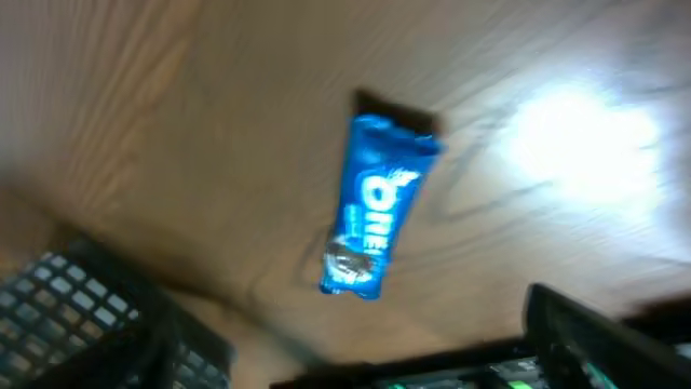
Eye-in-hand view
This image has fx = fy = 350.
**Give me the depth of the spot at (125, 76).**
Roughly 29.7 cm.

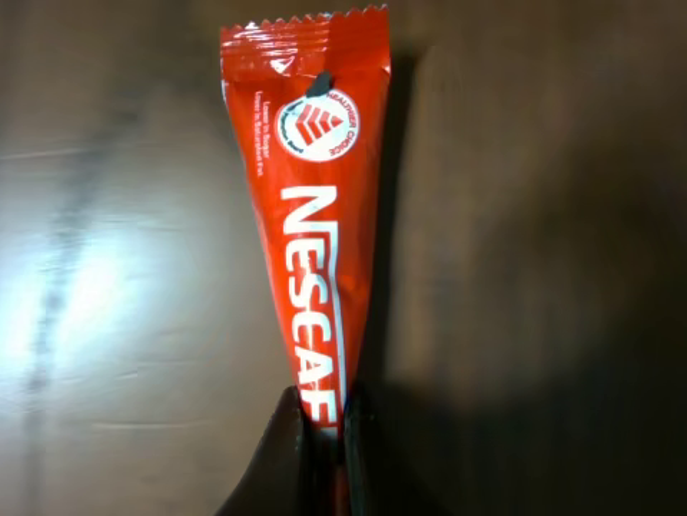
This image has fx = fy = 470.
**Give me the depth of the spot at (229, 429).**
Roughly 9.7 cm.

